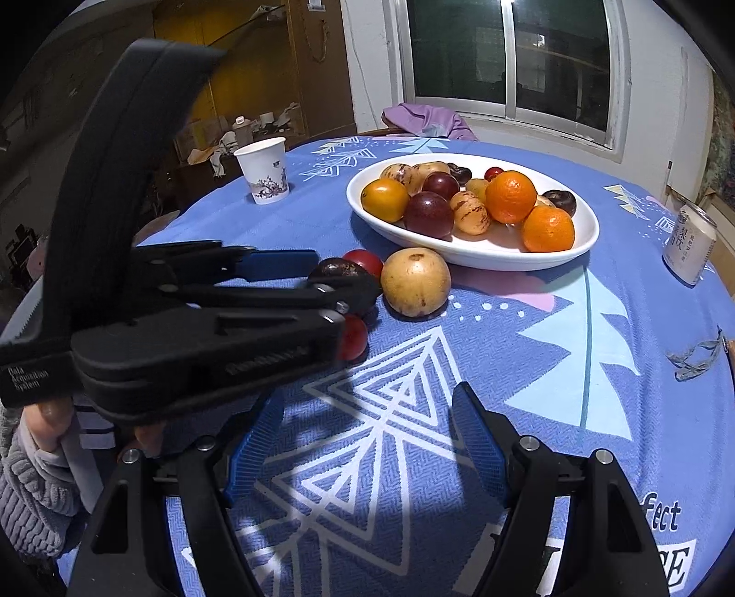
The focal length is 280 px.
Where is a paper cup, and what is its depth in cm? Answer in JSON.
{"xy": [261, 160], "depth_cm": 30.5}
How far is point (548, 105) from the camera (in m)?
0.876
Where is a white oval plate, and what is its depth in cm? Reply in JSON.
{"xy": [468, 251], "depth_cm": 16.7}
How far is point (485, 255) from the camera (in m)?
0.164
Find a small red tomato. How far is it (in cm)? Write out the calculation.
Position in the image: (353, 345)
Edge pixels: (351, 360), (358, 316)
Apparent size = √((358 - 351)² + (360 - 316)²) = 45 px
True size ≈ 2.4 cm
Depth = focal length × true size / apparent size = 280 × 2.4 / 45 = 14.9 cm
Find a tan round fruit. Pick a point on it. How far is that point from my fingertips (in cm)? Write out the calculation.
Where the fingertips would meet: pixel (371, 391), depth ≈ 12.9 cm
Tan round fruit: pixel (414, 278), depth ≈ 16.2 cm
Forward = object depth - fingertip depth = 16.2 - 12.9 = 3.3 cm
Right of the fingertips ≈ 2.5 cm
Down from the fingertips ≈ -5.7 cm
Straight-line distance = √(forward² + right² + down²) = √(3.3² + 2.5² + (-5.7)²) = 7.0 cm
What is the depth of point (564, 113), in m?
0.856
